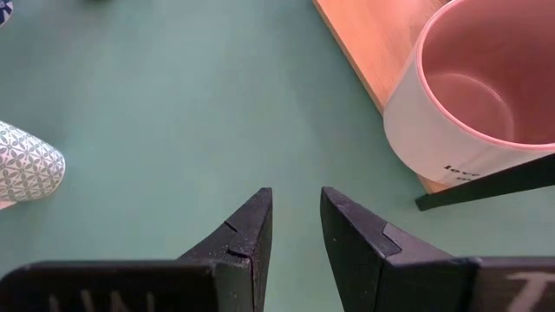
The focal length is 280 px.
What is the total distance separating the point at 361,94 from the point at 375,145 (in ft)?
0.191

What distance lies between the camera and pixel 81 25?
0.405 m

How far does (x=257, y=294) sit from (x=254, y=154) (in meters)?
0.240

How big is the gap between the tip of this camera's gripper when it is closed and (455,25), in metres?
0.155

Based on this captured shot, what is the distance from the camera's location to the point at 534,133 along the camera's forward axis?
185 millimetres

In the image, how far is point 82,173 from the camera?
333 mm

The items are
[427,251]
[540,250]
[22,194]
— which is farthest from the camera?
[22,194]

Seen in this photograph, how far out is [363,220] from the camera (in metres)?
0.078

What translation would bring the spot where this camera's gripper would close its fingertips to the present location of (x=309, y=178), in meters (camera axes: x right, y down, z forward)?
(0.023, 0.005, 0.177)

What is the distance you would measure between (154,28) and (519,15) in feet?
1.265

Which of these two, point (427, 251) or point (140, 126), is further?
point (140, 126)

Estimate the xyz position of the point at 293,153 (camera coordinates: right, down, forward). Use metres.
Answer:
(0.019, -0.002, 0.297)

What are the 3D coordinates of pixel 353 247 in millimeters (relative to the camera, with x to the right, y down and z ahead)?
(21, 25, 76)

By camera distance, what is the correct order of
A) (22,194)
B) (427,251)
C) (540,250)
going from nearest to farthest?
(427,251), (540,250), (22,194)

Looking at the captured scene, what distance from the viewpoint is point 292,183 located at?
0.944 ft

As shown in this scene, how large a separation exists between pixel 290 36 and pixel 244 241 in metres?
0.320

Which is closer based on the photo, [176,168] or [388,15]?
[388,15]

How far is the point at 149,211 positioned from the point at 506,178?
1.000 ft

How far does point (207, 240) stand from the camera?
0.066 meters

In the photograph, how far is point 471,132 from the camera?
0.437ft

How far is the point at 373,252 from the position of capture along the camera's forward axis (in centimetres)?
6.5

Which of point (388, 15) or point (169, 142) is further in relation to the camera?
point (169, 142)

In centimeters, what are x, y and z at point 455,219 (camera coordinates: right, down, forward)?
(16.2, 5.8, 25.2)

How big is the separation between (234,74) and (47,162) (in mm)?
231

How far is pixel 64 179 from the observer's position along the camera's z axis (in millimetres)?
335

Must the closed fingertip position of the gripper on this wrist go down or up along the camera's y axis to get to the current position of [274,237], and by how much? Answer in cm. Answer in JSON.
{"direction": "down", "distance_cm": 6.2}

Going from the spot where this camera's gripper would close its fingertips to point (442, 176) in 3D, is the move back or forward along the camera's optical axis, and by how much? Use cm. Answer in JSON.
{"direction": "forward", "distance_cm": 7.7}
